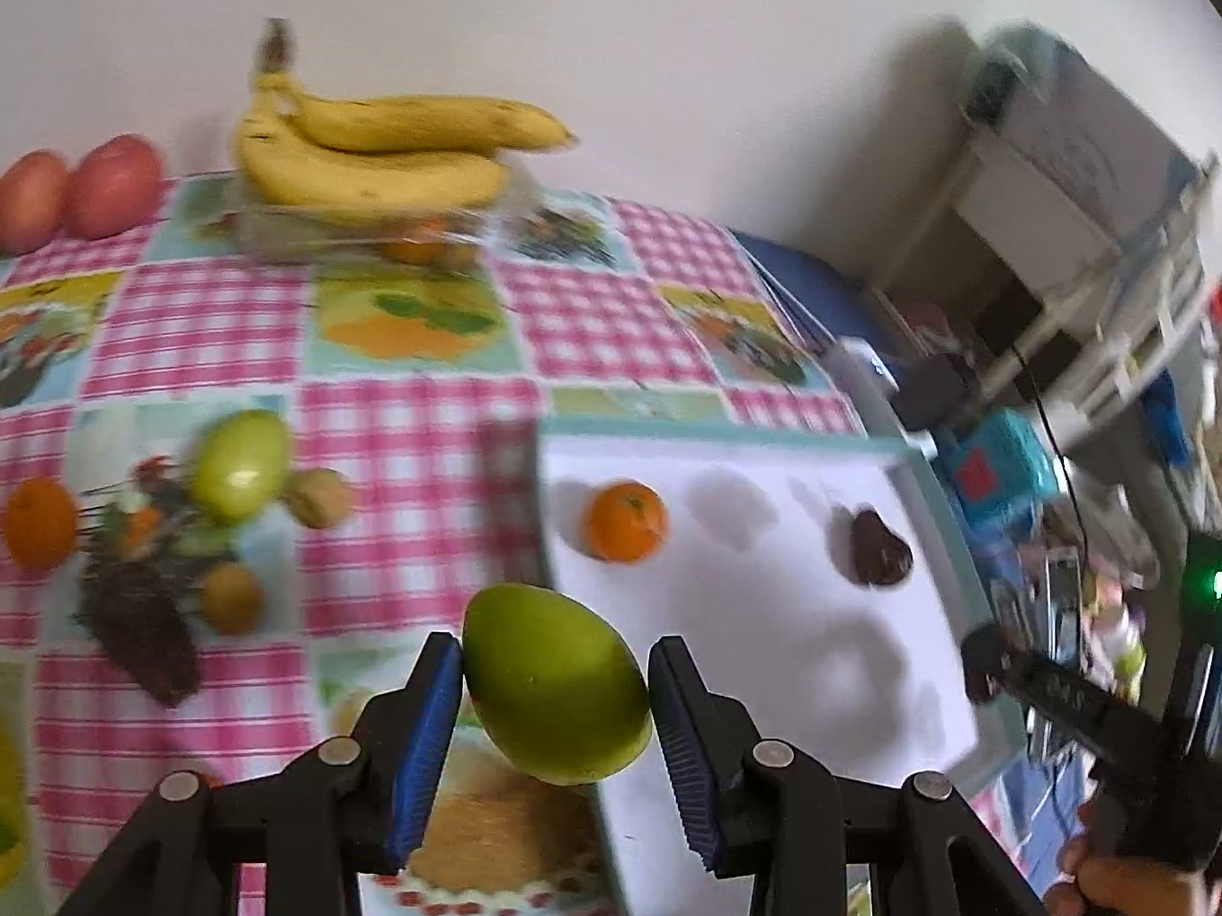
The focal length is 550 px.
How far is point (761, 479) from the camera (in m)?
0.295
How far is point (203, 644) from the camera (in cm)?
17.1
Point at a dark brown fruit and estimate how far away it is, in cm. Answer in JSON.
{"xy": [881, 556], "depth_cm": 26.2}
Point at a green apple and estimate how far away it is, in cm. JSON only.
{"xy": [557, 686], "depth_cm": 10.3}
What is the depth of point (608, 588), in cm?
23.1
